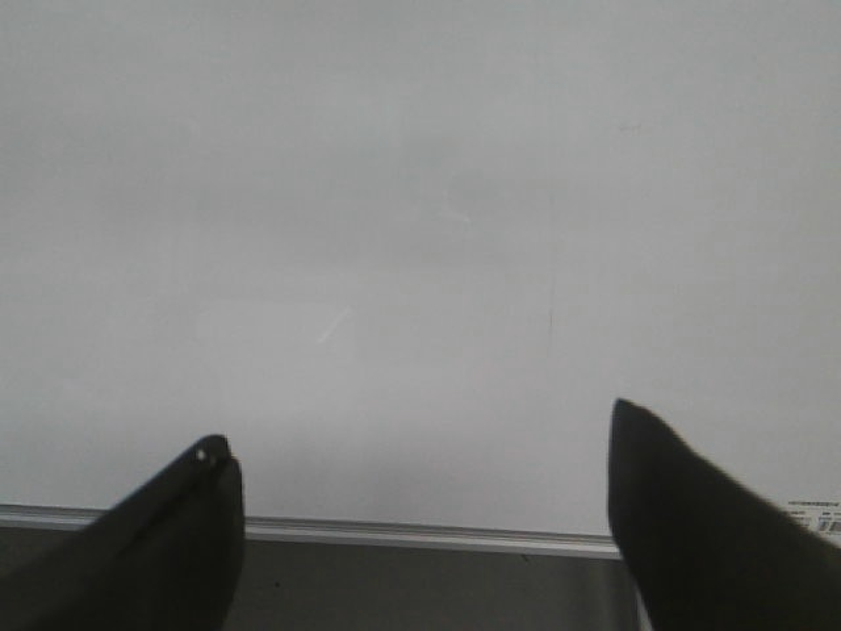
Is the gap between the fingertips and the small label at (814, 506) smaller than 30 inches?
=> yes
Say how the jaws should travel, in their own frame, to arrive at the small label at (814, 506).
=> right: 8.8 inches, down: 6.8 inches, forward: 8.4 inches
